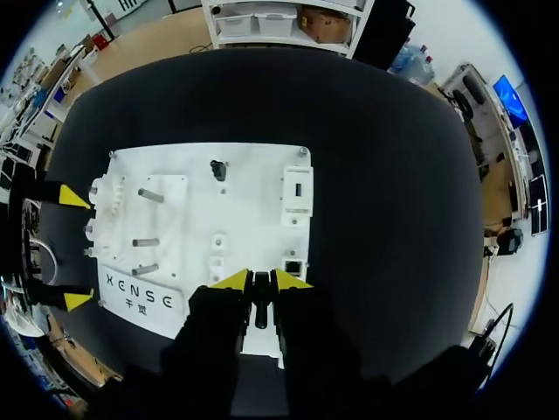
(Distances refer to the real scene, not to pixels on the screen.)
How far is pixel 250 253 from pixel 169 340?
17.2 centimetres

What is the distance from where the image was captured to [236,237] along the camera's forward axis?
18.8 cm

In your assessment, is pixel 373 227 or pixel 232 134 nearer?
pixel 373 227

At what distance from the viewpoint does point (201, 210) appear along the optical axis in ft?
0.63

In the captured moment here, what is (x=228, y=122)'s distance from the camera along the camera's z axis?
0.710 feet

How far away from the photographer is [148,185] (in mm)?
194

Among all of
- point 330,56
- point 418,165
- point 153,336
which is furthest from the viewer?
point 330,56

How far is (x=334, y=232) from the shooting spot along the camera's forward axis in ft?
0.63

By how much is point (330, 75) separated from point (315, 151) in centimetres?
15.4

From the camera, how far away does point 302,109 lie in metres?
0.22

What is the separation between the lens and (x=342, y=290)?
182 mm

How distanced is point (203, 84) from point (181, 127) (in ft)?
0.28

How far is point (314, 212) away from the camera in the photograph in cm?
19.7

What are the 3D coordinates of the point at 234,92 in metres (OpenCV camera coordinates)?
(-0.050, -0.161, 0.226)

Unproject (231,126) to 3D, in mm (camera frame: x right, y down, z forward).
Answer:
(-48, -99, 215)

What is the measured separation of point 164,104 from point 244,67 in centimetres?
14.0

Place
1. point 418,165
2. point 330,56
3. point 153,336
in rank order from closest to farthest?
point 153,336 → point 418,165 → point 330,56

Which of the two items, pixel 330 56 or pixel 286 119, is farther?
pixel 330 56

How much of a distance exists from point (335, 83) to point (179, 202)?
11.02 inches

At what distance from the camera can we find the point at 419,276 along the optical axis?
181mm

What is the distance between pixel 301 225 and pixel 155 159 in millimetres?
200

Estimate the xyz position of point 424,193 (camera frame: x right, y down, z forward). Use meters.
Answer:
(0.226, -0.016, 0.200)
